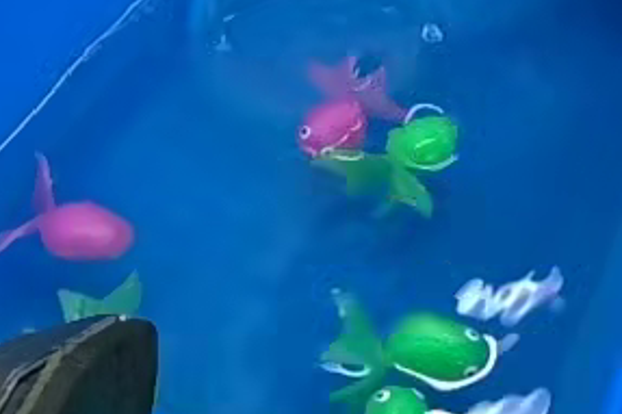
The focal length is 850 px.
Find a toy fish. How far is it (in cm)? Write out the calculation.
Location: (447, 354)
Opposite edges: (329, 344), (479, 380)
Size in the image = sqrt((479 - 329)^2 + (380 - 344)^2) = 154 px
True size: about 3.7 cm
Depth = focal length * true size / size in the image = 850 * 3.7 / 154 = 20.4 cm
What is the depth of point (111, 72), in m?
0.243
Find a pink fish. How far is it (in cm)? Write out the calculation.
Location: (337, 124)
Opposite edges: (298, 133), (364, 119)
Size in the image = sqrt((364 - 298)^2 + (133 - 119)^2) = 67 px
True size: about 1.9 cm
Depth = focal length * true size / size in the image = 850 * 1.9 / 67 = 24.1 cm
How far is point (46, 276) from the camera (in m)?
0.211
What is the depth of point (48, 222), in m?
0.209
